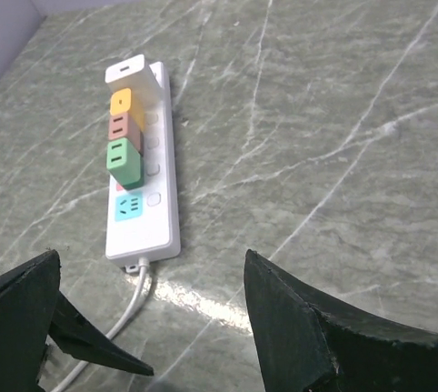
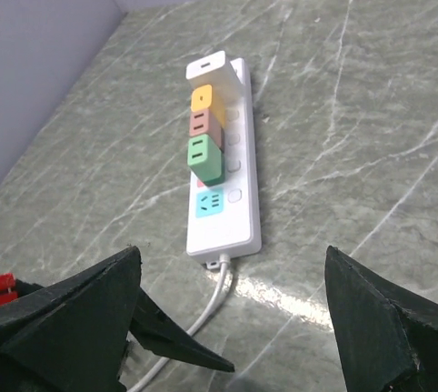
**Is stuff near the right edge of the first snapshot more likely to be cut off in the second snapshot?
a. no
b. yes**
b

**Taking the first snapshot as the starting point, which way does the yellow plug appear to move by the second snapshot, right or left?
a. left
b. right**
b

